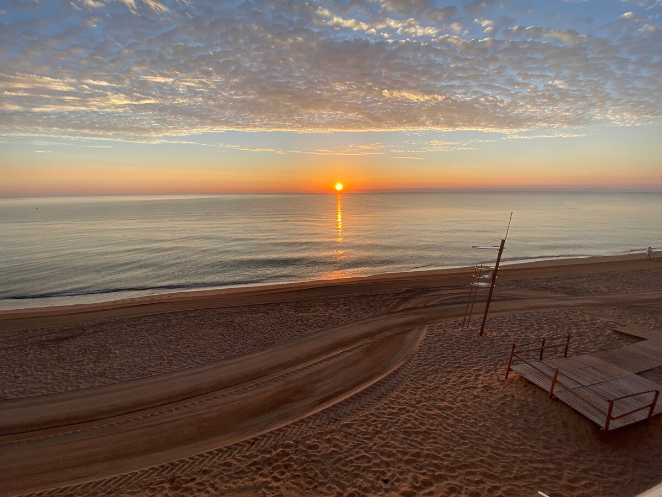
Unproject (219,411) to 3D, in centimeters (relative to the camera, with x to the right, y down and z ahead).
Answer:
(-362, 530, 1114)

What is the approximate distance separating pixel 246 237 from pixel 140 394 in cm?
5250

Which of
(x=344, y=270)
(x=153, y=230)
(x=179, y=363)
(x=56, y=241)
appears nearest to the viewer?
(x=179, y=363)

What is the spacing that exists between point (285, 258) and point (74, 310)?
24483 mm

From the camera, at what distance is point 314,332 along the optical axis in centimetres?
1814

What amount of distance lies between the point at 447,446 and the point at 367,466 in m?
2.30

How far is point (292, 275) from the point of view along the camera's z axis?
36844mm

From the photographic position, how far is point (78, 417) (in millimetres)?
11047

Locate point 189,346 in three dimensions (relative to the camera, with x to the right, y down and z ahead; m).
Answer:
(-6.88, 4.76, 16.66)

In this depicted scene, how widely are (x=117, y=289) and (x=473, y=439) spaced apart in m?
32.3

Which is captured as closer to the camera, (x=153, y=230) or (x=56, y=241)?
(x=56, y=241)

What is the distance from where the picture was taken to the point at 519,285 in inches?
1057

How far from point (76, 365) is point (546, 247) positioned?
5593 centimetres

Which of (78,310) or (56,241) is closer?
(78,310)

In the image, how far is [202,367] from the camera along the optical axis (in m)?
14.3

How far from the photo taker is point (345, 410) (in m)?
11.0

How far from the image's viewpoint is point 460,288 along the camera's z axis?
26.6m

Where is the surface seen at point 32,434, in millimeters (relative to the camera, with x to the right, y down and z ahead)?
(-8911, 5564, 10234)

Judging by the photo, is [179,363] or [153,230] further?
[153,230]

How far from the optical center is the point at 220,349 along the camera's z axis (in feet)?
53.0

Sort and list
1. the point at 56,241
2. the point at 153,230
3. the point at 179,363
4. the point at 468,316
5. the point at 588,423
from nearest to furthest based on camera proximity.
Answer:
the point at 588,423
the point at 179,363
the point at 468,316
the point at 56,241
the point at 153,230

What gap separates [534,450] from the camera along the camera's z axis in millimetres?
8984

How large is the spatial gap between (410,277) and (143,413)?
971 inches
